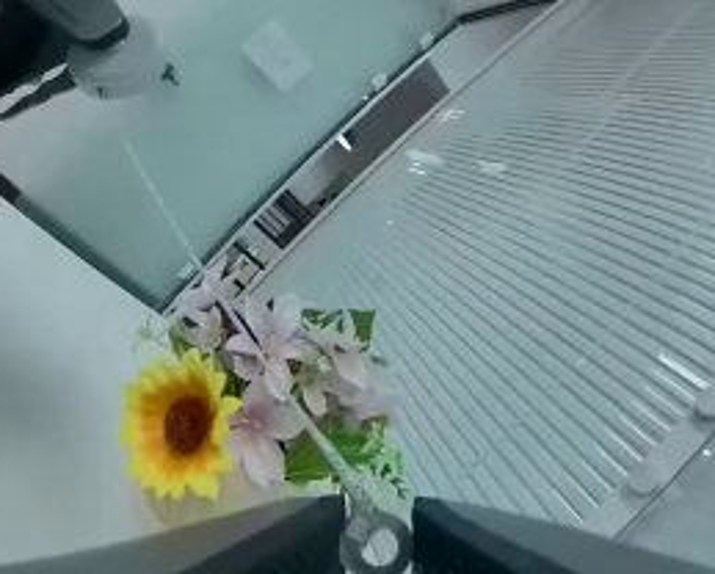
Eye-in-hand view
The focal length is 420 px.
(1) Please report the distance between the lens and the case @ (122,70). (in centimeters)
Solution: Looks like 24.6 cm.
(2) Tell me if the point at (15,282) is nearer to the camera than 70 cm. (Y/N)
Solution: Y
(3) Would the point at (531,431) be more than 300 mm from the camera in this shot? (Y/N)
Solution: Y
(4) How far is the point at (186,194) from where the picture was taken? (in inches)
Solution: Roughly 76.0 in from the viewpoint.
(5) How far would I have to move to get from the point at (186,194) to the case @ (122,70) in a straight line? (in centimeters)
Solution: Close to 184.0 cm.
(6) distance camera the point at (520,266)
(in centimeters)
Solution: Approximately 66.9 cm.
